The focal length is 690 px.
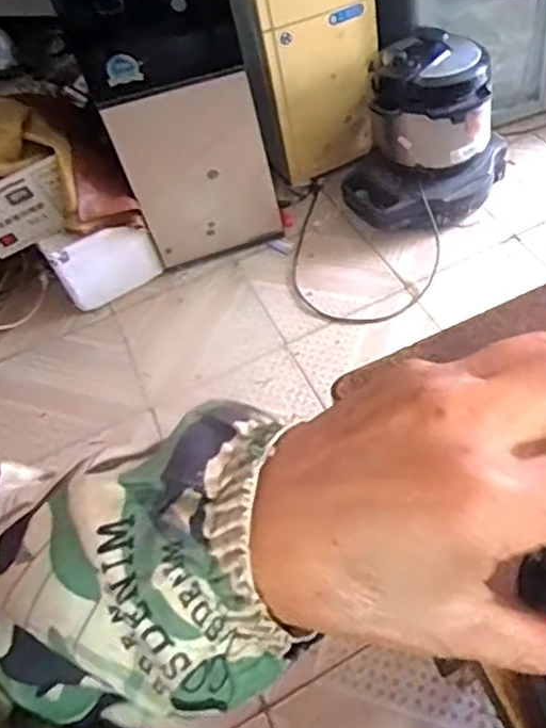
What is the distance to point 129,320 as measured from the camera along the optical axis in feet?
5.379

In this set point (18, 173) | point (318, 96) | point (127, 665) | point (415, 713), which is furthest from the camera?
point (318, 96)

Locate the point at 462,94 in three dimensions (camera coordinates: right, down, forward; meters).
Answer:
(0.400, -0.573, 1.358)

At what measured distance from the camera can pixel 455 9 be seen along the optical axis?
5.789ft

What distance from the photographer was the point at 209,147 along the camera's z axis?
1.434 metres

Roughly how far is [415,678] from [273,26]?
1.270 metres

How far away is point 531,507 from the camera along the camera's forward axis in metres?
0.195

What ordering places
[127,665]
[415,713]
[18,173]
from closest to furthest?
[127,665]
[415,713]
[18,173]

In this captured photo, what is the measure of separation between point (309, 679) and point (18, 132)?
1094 millimetres

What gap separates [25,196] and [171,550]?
4.331ft

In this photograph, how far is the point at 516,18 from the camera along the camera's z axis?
173.1 centimetres

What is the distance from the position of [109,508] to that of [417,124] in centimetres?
136.0

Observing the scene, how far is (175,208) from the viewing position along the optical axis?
4.973 ft

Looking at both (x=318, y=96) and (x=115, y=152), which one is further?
(x=318, y=96)

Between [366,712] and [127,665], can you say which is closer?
[127,665]

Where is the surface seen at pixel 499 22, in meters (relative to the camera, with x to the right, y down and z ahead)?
(0.633, -0.960, 1.759)

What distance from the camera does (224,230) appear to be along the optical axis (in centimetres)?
159.2

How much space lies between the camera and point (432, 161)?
4.997ft

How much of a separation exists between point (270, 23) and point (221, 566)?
4.675 ft

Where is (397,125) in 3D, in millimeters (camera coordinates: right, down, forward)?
(280, -543, 1476)

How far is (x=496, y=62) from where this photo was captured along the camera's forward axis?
183.4cm

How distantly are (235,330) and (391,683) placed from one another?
804mm

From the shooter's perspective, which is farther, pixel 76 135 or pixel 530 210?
pixel 530 210
